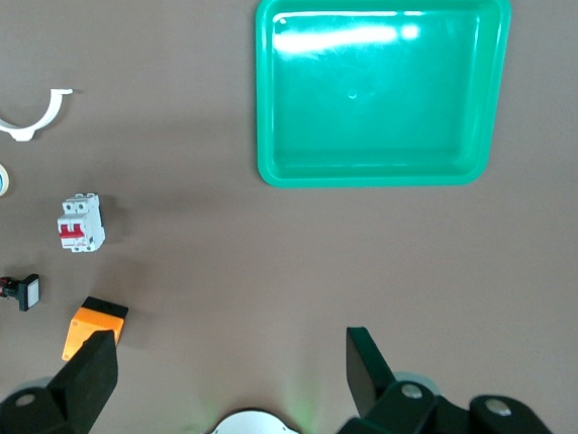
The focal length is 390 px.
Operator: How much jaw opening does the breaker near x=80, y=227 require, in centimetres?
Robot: 6.3 centimetres
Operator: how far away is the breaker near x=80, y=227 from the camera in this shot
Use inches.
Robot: 21.3 inches
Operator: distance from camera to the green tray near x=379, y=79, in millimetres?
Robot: 552 millimetres
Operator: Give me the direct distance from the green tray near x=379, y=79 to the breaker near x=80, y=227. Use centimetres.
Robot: 46.7 centimetres
